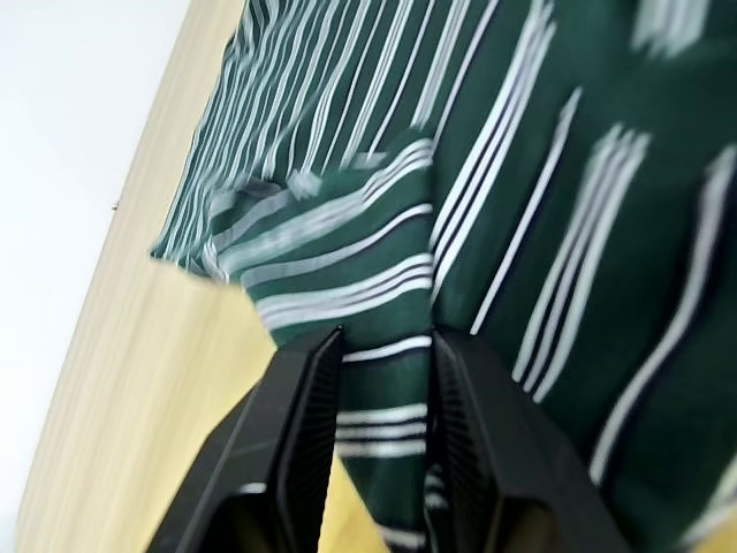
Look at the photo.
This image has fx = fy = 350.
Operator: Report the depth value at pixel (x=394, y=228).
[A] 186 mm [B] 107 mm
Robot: B
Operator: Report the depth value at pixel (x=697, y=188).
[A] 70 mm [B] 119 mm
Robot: A
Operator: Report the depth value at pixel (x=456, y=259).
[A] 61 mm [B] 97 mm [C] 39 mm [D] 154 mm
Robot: B
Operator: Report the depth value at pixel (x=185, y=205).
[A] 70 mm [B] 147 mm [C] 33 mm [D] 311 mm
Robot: D
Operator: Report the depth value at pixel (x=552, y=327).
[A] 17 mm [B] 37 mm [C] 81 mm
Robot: C
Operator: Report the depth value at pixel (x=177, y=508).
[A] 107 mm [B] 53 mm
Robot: B
